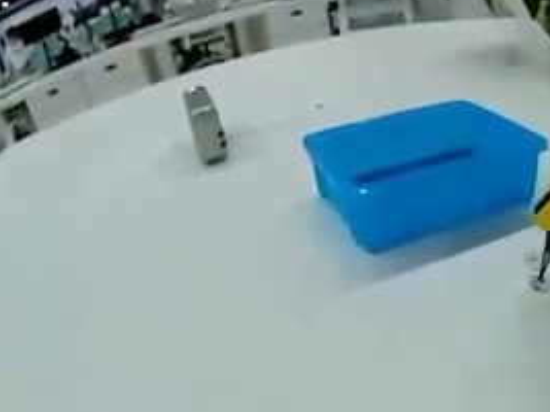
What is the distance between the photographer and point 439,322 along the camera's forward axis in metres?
0.229

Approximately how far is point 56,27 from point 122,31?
0.855 meters

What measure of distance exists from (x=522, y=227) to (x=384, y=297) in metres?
0.125

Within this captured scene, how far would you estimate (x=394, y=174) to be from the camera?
38.6 centimetres

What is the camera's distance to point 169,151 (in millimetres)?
572

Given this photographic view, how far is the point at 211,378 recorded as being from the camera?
0.232 meters

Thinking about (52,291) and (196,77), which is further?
(196,77)

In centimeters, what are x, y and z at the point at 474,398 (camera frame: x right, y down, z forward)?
(9.8, 9.2, 18.1)

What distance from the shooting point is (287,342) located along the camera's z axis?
0.243 m

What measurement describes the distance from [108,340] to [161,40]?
2.705m

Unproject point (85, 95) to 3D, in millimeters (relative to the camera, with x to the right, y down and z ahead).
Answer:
(-1166, -707, 2450)

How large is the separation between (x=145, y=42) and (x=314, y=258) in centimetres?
263.5

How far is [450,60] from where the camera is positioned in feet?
2.324

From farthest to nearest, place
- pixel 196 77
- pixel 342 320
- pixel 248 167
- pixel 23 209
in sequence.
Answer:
pixel 196 77 > pixel 23 209 > pixel 248 167 > pixel 342 320

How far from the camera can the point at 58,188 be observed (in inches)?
22.58

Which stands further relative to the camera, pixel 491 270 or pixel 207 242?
pixel 207 242

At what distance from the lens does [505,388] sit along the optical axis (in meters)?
0.180

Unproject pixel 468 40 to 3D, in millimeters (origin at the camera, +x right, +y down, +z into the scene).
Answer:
(419, -387, 859)

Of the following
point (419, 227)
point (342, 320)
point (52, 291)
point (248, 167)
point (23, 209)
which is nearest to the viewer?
point (342, 320)

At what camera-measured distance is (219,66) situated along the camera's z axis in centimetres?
101.0

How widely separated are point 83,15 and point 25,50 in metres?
0.868

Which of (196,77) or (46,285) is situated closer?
(46,285)

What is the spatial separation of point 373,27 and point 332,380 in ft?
9.236
